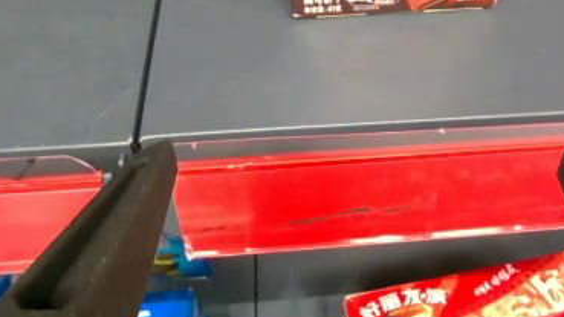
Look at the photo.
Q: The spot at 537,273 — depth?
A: 44.1 centimeters
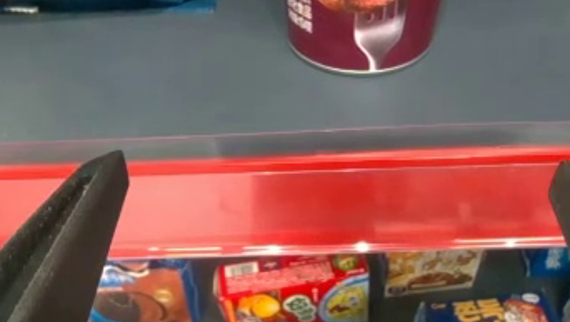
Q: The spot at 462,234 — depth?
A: 21.1 centimeters
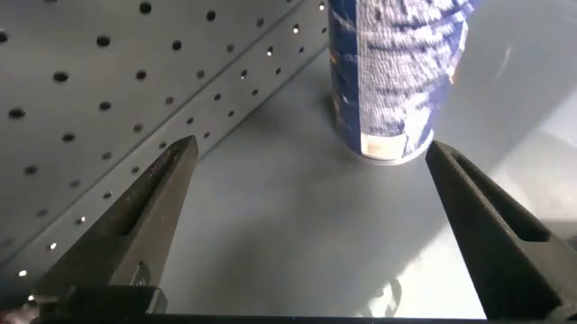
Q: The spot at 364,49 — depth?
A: 12.5 centimeters
